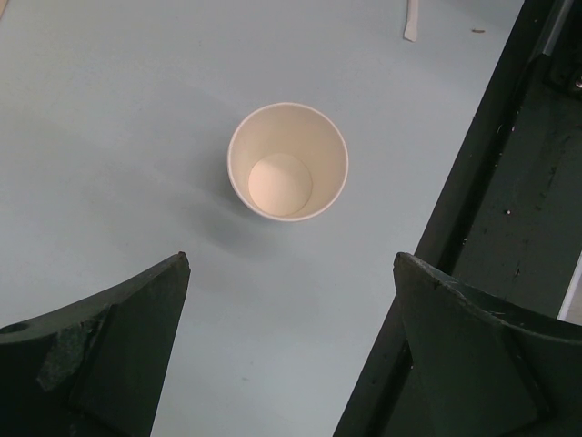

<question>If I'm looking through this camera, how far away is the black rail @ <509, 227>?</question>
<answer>approximately 360 millimetres</answer>
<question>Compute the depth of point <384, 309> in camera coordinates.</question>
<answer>approximately 342 millimetres</answer>
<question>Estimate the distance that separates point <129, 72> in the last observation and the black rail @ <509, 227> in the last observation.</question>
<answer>approximately 408 millimetres</answer>
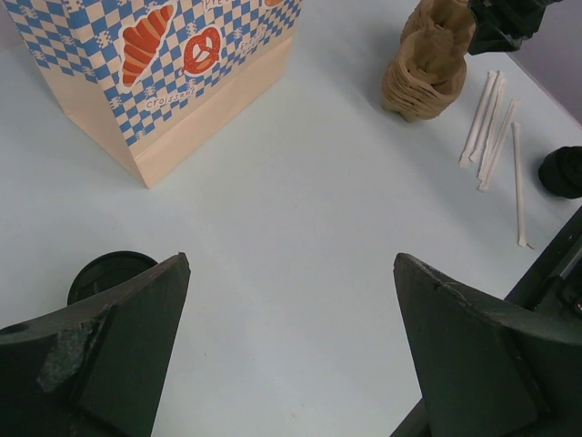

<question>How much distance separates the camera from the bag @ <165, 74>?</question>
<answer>approximately 331 millimetres</answer>
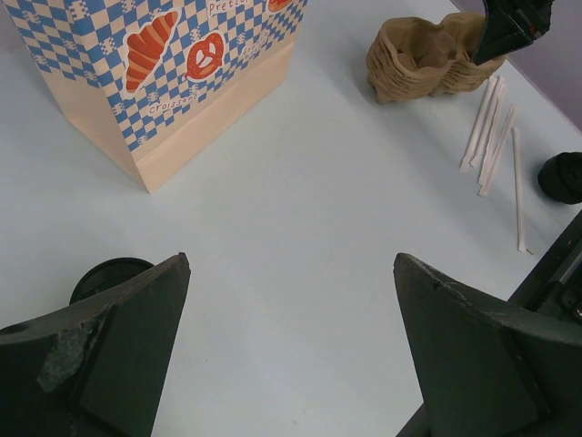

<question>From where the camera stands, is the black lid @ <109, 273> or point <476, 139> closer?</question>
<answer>the black lid @ <109, 273></answer>
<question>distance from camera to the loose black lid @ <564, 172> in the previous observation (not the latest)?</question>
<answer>approximately 570 millimetres</answer>
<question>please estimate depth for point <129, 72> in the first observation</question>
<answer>approximately 339 millimetres</answer>
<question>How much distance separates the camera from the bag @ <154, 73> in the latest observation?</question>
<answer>approximately 308 millimetres</answer>
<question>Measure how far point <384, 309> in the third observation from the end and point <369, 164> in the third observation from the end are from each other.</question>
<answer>approximately 143 millimetres</answer>
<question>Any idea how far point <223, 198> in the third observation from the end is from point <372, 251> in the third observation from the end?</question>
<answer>approximately 153 millimetres</answer>
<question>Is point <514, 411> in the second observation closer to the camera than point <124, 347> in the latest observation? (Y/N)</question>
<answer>Y</answer>
